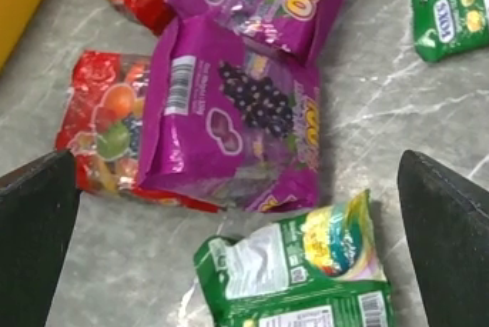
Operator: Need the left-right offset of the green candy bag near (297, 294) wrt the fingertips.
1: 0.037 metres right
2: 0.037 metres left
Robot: 1
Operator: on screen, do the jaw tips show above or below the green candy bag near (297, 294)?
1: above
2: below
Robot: 1
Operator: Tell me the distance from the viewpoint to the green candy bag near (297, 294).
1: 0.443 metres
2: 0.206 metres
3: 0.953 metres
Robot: 1
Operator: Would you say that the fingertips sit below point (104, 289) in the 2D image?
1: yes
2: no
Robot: 2
